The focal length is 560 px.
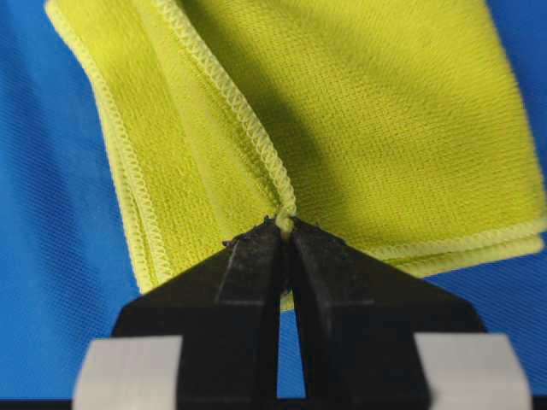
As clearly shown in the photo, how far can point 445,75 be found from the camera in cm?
19.2

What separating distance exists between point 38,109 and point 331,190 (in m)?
0.132

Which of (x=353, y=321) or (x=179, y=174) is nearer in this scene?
(x=353, y=321)

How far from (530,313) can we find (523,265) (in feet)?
0.059

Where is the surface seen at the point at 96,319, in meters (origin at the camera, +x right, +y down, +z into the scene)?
(-0.071, 0.043, 0.225)

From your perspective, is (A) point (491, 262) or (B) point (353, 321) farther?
(A) point (491, 262)

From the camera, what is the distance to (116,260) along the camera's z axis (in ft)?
0.739

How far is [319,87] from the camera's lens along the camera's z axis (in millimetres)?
189

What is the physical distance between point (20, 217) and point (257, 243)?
144 mm

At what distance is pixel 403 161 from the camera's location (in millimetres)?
187

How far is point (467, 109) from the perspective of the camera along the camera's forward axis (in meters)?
0.190

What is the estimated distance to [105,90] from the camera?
192mm

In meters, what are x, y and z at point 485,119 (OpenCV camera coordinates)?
(0.074, -0.032, 0.189)

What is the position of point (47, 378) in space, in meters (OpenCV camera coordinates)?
(-0.091, 0.068, 0.227)

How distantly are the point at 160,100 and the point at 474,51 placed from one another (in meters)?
0.110

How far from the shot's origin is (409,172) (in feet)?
0.614

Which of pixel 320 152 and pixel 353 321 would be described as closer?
pixel 353 321

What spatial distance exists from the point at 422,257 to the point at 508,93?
0.209ft

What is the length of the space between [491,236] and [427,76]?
59mm

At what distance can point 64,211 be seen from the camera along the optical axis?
0.230m

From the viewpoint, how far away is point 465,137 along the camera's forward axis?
0.618ft
